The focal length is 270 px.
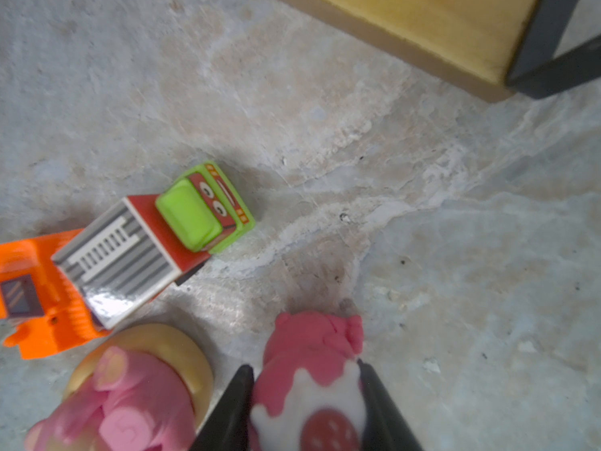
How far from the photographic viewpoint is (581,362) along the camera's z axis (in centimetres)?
11.9

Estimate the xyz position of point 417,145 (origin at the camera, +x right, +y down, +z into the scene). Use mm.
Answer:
(47, -30, 108)

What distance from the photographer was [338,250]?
4.52 inches

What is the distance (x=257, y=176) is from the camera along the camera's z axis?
0.111 meters

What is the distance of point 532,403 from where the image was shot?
0.402ft

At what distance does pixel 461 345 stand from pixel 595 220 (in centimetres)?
7.4

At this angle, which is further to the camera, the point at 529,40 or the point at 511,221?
the point at 511,221

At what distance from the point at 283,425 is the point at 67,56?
14.4 cm

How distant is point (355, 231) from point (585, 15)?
0.115 m

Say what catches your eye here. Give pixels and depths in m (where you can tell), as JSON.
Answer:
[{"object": "floor", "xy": [482, 277], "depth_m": 0.115}, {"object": "pink-and-white figurine", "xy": [311, 339]}]

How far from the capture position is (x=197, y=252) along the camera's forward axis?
9.0cm

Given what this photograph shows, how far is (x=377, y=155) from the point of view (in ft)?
0.358

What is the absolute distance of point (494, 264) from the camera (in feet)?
0.375

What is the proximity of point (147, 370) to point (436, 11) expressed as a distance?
156 millimetres

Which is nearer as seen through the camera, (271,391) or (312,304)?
(271,391)

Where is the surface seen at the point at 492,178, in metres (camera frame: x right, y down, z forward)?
(0.079, -0.018, 0.109)

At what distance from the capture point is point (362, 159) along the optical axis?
0.359 feet

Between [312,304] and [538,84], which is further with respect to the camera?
[312,304]
